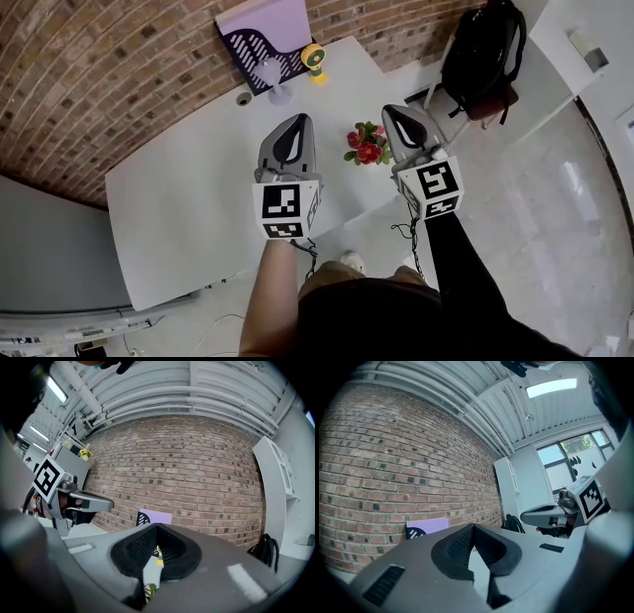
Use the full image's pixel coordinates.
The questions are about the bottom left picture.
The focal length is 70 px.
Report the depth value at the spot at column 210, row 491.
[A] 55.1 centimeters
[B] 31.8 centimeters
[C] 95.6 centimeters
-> A
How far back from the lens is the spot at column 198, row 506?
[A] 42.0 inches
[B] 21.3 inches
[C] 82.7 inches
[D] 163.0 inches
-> B
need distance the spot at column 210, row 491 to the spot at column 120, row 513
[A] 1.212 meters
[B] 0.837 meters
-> B
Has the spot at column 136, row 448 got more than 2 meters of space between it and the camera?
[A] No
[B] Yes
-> A
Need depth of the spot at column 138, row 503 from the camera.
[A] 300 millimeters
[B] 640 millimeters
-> B
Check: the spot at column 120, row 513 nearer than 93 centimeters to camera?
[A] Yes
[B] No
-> A
